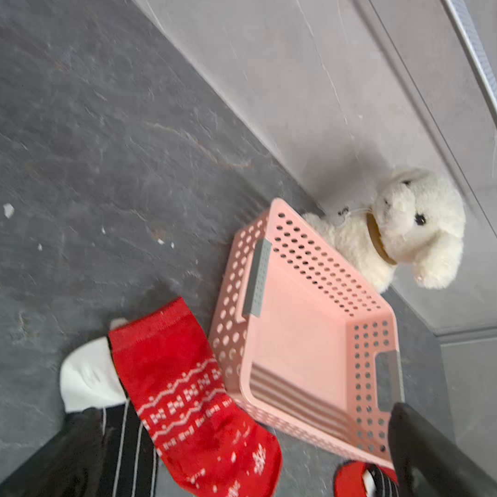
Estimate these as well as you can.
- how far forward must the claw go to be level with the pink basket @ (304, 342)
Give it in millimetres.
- 276 millimeters
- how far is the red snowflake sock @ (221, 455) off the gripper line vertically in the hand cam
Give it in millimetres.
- 189 millimeters down
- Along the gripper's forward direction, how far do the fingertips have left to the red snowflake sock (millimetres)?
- 108 millimeters
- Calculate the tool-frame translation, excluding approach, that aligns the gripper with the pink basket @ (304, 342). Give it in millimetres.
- 83 millimeters right, then 220 millimeters down
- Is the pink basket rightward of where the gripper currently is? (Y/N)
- Y
